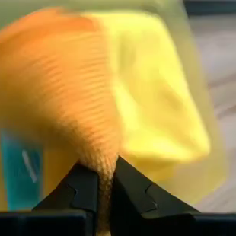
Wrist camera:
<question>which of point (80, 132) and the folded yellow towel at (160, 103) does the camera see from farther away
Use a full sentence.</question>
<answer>Measured from the camera, the farther of point (80, 132) and the folded yellow towel at (160, 103) is the folded yellow towel at (160, 103).</answer>
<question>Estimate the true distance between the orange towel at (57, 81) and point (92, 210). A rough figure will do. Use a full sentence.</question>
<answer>The estimated distance from point (92, 210) to the orange towel at (57, 81) is 0.05 metres.</answer>
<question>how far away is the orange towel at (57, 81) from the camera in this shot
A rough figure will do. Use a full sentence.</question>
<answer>The orange towel at (57, 81) is at a depth of 0.09 metres.</answer>
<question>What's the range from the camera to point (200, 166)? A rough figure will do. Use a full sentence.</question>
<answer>Judging by eye, point (200, 166) is 0.33 metres from the camera.</answer>
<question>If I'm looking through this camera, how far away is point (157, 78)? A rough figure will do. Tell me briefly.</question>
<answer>Along the camera's viewing axis, point (157, 78) is 0.22 metres out.</answer>
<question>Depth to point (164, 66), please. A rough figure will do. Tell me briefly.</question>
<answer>Point (164, 66) is at a depth of 0.23 metres.</answer>
